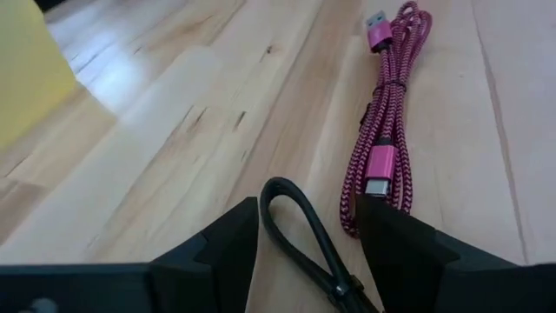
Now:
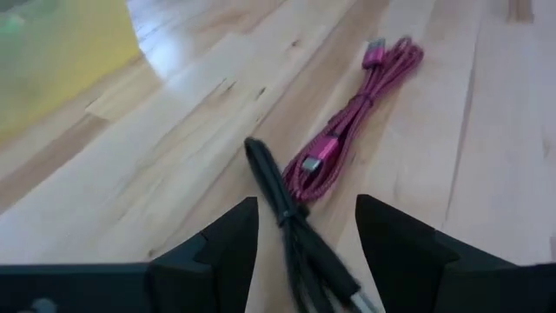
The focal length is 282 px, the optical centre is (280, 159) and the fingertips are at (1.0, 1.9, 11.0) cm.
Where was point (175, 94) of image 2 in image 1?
[132, 133]
